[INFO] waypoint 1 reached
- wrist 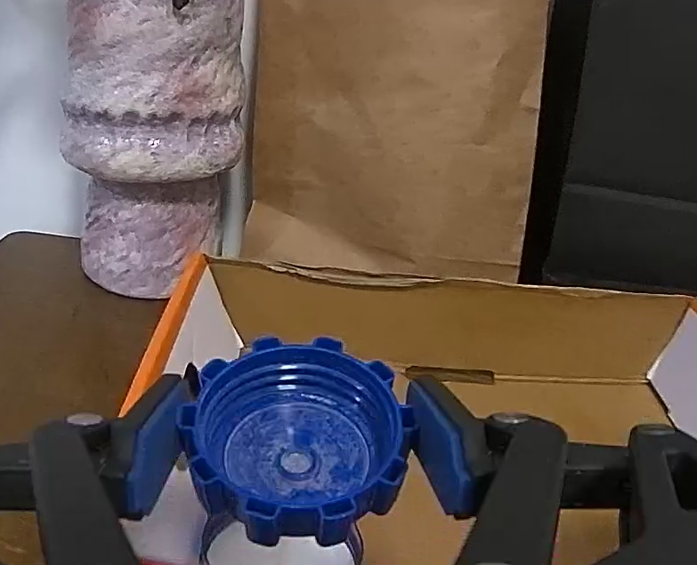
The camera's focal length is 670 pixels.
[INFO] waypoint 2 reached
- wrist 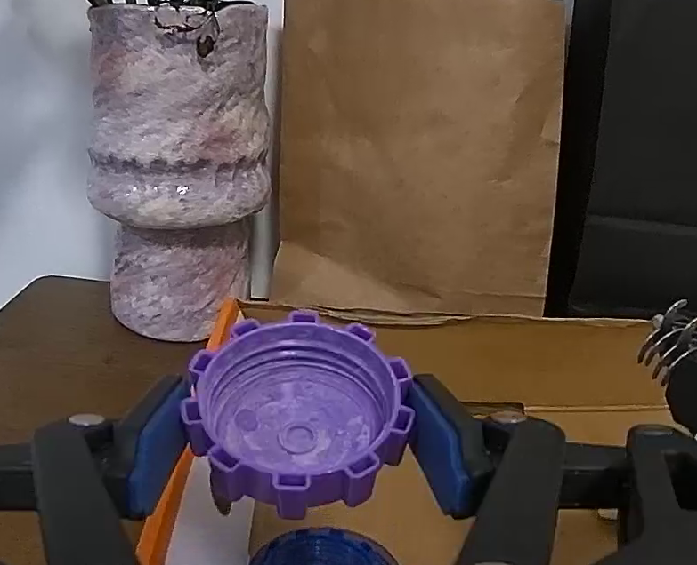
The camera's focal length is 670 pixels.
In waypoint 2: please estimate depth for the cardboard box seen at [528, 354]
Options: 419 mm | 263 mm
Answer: 419 mm
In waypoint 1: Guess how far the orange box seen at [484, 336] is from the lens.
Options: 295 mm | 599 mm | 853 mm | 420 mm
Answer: 420 mm
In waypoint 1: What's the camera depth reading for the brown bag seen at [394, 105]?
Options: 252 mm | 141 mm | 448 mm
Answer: 448 mm
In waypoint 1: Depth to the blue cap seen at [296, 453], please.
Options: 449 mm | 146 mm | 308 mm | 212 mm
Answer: 146 mm
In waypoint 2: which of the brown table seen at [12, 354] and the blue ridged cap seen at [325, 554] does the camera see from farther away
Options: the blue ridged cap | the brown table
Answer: the brown table
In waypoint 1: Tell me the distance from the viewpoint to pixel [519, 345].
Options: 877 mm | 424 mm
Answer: 424 mm
